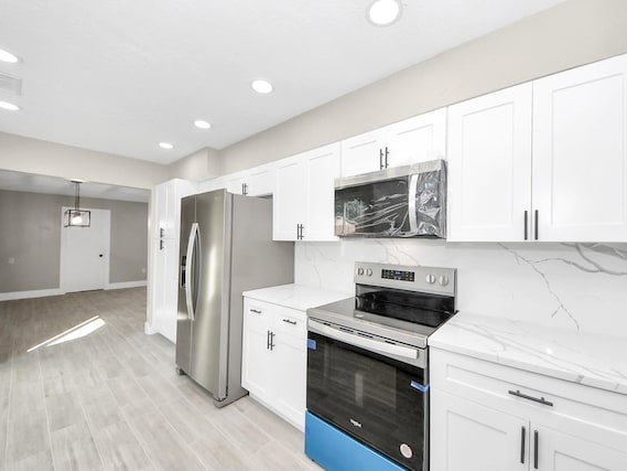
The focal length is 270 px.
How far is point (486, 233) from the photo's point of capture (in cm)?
143

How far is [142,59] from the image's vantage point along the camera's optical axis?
1.87 meters

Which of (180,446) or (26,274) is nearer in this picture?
(180,446)

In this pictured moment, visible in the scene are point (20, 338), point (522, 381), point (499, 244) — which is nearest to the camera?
point (522, 381)

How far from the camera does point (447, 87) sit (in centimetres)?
166

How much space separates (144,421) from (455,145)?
3.05 meters

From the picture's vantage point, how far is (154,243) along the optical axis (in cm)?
420

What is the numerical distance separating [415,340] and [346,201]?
108cm

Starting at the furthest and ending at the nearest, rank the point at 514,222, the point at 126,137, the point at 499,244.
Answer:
the point at 126,137 > the point at 499,244 > the point at 514,222

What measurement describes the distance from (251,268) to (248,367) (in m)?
0.89

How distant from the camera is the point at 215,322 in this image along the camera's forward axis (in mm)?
2462

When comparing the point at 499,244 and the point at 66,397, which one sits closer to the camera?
the point at 499,244

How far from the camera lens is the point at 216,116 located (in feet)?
8.92

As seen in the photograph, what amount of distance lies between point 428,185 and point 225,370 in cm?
226

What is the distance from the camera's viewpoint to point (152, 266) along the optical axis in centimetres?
421

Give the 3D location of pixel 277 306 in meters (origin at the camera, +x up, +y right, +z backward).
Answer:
(-0.56, -0.28, -2.17)

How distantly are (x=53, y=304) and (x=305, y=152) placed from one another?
7.10 metres

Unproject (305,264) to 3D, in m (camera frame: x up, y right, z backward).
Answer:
(-0.30, -0.07, -2.85)

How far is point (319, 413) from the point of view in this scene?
176 cm

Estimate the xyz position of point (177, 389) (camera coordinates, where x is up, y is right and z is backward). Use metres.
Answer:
(-1.50, -1.30, -2.69)

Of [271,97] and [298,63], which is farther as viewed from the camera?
[271,97]

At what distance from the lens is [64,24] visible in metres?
1.61

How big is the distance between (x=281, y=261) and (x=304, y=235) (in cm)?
59
